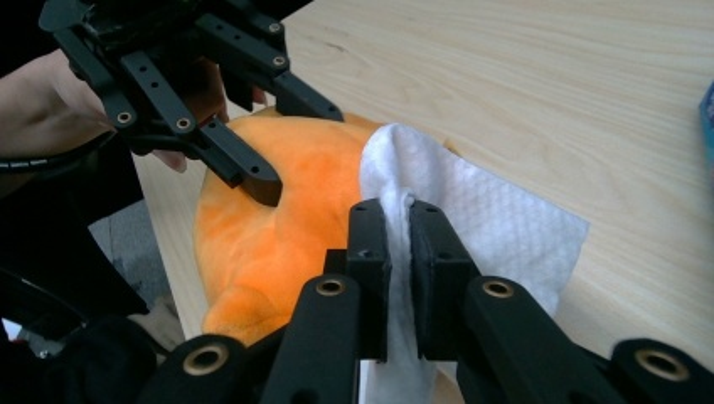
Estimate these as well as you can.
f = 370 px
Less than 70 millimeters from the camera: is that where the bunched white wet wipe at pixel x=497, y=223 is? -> No
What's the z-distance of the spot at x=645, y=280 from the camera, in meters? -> 0.164 meters
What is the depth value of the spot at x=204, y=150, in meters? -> 0.150 meters
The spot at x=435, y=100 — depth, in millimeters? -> 302 millimeters
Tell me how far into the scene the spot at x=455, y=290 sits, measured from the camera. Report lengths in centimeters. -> 7.4 centimeters
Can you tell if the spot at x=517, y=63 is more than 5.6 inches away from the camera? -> Yes
